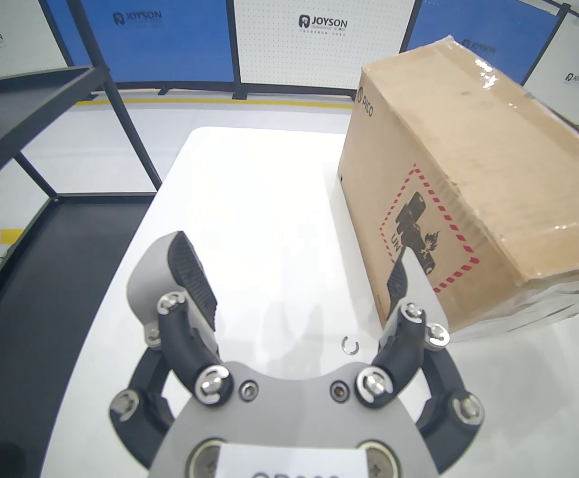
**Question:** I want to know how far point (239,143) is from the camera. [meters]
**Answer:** 0.439

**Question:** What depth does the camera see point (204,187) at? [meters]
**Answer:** 0.359

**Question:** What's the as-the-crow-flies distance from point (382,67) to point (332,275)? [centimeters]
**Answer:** 24.7

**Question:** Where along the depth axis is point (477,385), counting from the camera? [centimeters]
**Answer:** 20.6

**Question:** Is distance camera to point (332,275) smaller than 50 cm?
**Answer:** yes

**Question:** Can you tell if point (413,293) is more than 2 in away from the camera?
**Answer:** yes

